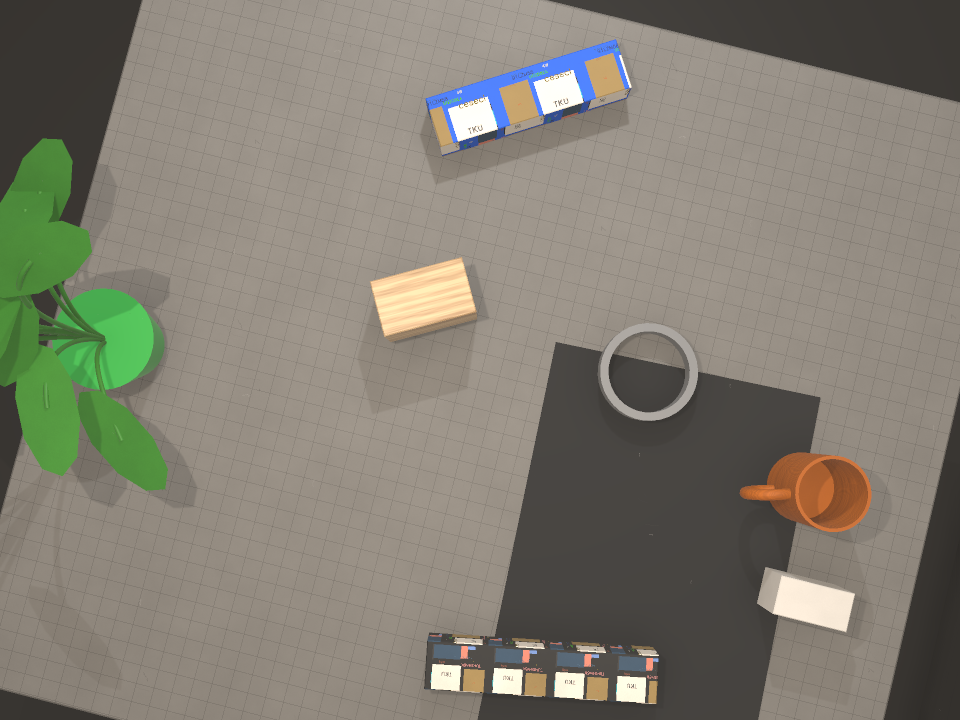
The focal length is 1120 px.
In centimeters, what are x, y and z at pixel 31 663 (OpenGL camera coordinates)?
(-42.4, -28.7, -105.7)

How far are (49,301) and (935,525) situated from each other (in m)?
1.422

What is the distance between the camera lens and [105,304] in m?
0.993

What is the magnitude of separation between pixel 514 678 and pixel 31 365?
497 millimetres

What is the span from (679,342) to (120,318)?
1.670 ft

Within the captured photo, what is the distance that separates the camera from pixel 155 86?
1086 mm

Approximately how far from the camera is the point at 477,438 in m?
1.067

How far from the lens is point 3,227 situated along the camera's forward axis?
0.852 meters

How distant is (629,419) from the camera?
1.065 metres

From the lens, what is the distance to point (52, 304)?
175.1cm

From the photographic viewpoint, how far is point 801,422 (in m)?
1.065

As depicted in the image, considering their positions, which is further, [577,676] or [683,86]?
[683,86]

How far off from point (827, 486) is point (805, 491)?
0.021m

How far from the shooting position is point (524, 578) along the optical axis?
1058 mm

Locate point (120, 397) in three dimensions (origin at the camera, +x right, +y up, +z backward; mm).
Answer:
(-344, -36, -1070)
